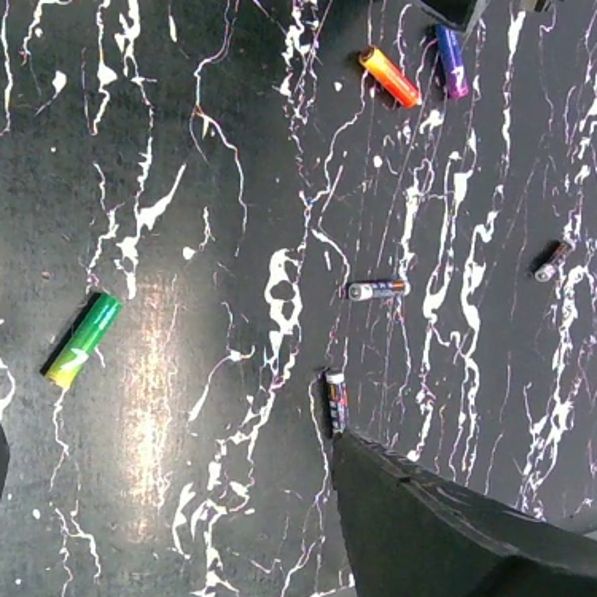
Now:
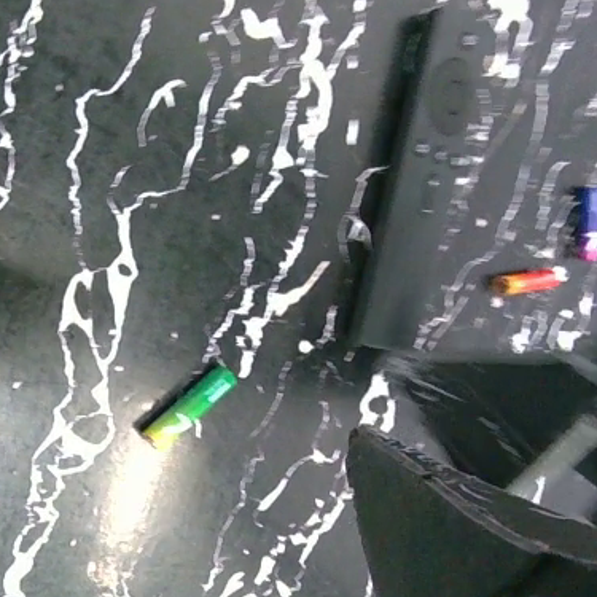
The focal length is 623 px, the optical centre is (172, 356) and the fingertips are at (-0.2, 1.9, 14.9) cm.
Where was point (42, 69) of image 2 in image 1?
out of view
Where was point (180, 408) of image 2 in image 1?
[74, 343]
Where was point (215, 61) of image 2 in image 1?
out of view
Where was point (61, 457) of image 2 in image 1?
out of view
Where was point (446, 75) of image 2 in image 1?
out of view
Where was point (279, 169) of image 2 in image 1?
[104, 85]
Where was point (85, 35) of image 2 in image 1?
out of view
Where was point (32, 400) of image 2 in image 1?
out of view
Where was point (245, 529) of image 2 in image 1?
[181, 441]
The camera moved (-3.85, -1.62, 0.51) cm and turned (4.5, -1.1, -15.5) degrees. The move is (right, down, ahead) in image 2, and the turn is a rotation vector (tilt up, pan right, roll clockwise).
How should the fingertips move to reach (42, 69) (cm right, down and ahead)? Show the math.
In image 1: out of view, so can't triangulate
Estimated depth ≈ 20.1 cm
Right of the camera = (x - centre x) · depth / focal length = (42 - 172) · 20.1 / 623 = -4.2 cm
Down from the camera = (y - centre y) · depth / focal length = (69 - 356) · 20.1 / 623 = -9.3 cm
Offset = (right, down, depth) - fingertips = (-4.2, -9.3, 20.1) - (-0.2, 1.9, 14.9) = (-4.0, -11.2, 5.2) cm
Between the fingers? no
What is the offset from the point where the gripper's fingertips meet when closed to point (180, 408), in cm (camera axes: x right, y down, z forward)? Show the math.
In image 1: (74, 343)
Lens distortion: small
Without the rotation = (74, 343) rotated by (-4.5, 1.1, 15.5) degrees = (87, 367)
Shift in x = 87 - 180 = -93 px
Pixels from centre = 87 - 172 = -85 px
Depth = (focal length · move right - pixels from centre · move ahead) / shift = (623 · (-3.85) - (-85) · 0.51) / (-93) = (-2398.55 - (-43.35)) / (-93) = -2355.2 / (-93) = 25.3 cm
Right of the camera = (x - centre x) · depth / focal length = (180 - 172) · 25.3 / 623 = 0.3 cm
Down from the camera = (y - centre y) · depth / focal length = (408 - 356) · 25.3 / 623 = 2.1 cm
Offset = (right, down, depth) - fingertips = (0.3, 2.1, 25.3) - (-0.2, 1.9, 14.9) = (0.5, 0.2, 10.4) cm
Between the fingers? no
